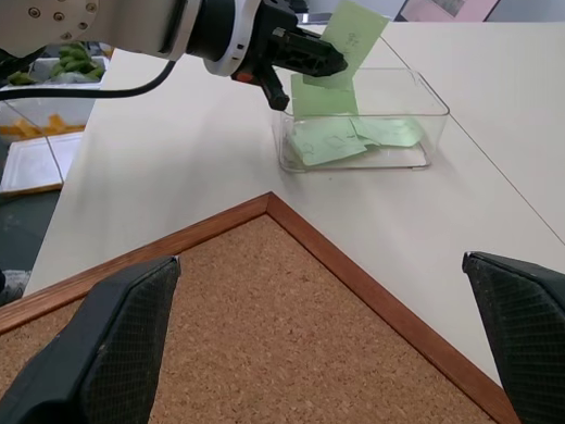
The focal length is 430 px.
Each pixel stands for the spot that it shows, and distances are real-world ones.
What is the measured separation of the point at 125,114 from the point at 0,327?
0.271 meters

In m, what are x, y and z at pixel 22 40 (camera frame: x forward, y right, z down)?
(0.243, -0.148, -0.097)

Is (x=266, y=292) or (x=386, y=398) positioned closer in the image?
(x=386, y=398)

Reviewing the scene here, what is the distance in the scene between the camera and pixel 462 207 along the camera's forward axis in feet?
1.183

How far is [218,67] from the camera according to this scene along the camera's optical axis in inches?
12.60

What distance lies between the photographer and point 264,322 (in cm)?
24.5

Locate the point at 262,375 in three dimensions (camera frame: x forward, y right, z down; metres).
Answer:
(0.219, -0.010, 0.086)

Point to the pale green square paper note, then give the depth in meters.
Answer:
(343,36), 0.355 meters

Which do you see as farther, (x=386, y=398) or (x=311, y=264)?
(x=311, y=264)

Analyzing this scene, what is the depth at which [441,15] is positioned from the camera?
109.1 centimetres

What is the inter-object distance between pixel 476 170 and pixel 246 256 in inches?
9.82

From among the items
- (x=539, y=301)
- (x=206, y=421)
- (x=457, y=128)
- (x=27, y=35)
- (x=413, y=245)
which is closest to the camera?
(x=539, y=301)

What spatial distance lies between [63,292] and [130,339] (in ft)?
0.684

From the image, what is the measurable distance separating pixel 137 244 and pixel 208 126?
6.73 inches

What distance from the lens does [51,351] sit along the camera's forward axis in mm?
61

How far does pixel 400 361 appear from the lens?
0.757ft

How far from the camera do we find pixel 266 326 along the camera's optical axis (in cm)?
24.2

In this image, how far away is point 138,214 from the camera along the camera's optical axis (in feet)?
1.068
